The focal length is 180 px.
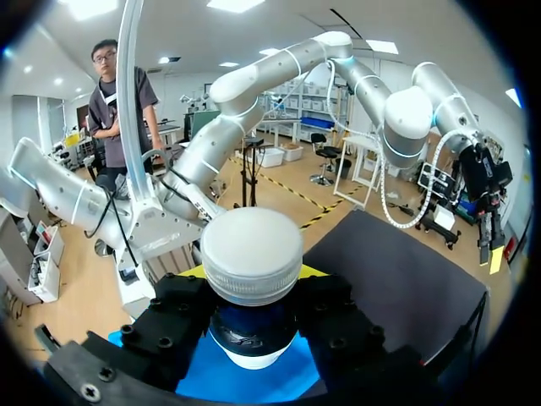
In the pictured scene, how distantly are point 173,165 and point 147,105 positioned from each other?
0.75 m

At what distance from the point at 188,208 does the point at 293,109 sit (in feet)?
15.69

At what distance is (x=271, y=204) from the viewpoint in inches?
74.53

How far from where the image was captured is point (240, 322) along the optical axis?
0.277ft

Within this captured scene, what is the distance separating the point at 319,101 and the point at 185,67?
169.06 inches

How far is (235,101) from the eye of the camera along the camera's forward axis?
0.41 m

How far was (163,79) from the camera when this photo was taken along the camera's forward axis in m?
4.16

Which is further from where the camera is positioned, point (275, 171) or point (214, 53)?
point (214, 53)

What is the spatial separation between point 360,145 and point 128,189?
2.01 metres

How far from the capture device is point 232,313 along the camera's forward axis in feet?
0.28

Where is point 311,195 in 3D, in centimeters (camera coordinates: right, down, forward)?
(60.5, -2.6, 207.7)

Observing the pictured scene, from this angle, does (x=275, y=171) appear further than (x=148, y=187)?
Yes

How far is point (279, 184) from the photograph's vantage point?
2.30m

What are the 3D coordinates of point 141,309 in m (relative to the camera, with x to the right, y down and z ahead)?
(-0.586, 0.552, 0.603)

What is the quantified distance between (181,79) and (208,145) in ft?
19.68

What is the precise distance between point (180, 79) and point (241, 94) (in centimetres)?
598.0

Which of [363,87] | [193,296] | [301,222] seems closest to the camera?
[193,296]

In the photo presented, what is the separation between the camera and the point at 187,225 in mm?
428

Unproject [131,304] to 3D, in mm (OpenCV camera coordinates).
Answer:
(-600, 494, 556)

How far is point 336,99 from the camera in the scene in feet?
11.10

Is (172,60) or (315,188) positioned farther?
(172,60)

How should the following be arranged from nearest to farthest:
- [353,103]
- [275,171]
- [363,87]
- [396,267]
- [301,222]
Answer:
[396,267] < [363,87] < [301,222] < [275,171] < [353,103]

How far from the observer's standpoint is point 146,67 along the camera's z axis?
337.1 centimetres
